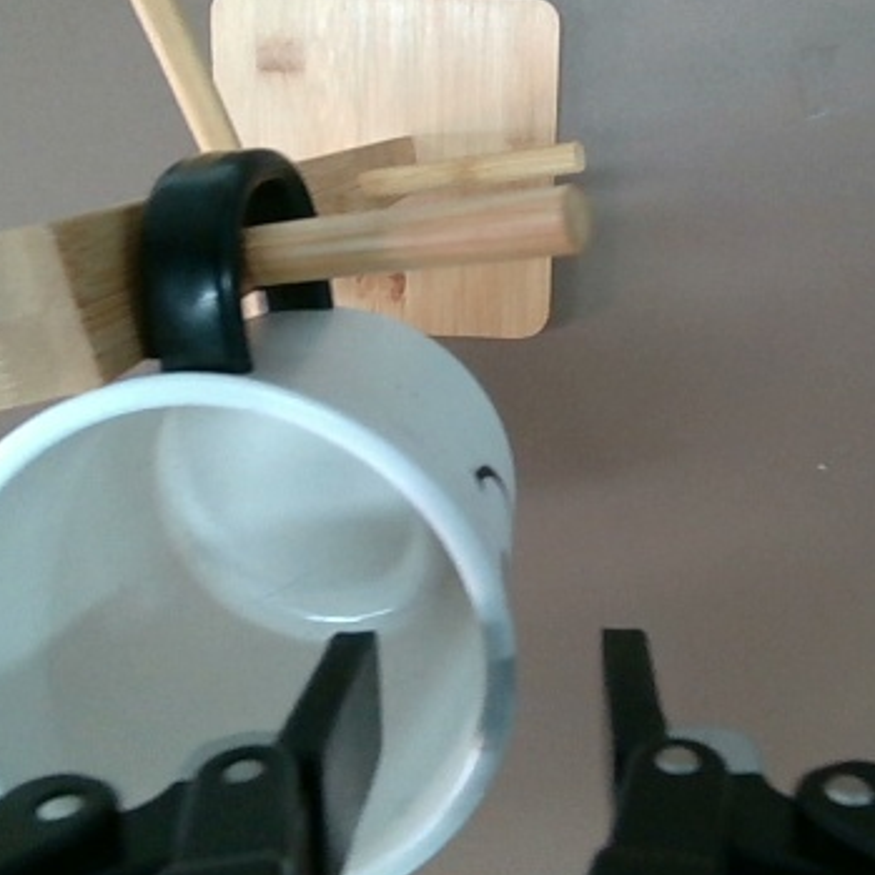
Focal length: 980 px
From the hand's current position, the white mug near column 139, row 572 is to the left.
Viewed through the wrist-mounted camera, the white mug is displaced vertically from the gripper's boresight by 6 millimetres up.
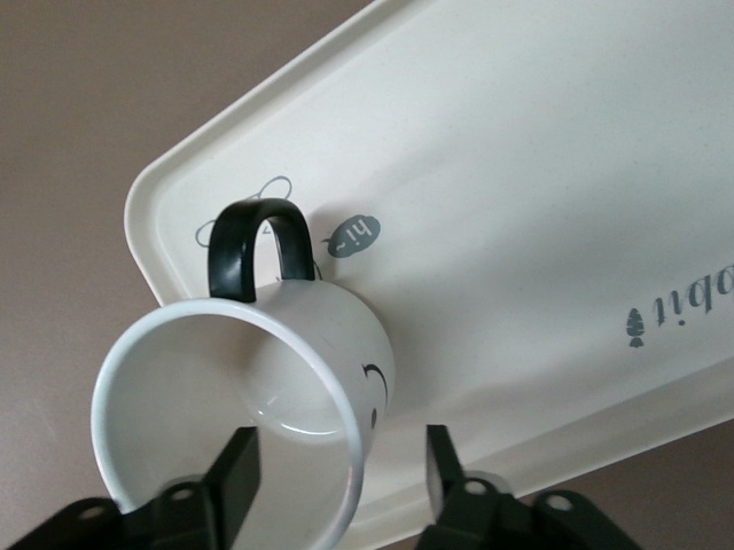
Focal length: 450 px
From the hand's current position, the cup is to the left.
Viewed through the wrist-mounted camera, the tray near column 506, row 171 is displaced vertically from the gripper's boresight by 106 millimetres up.
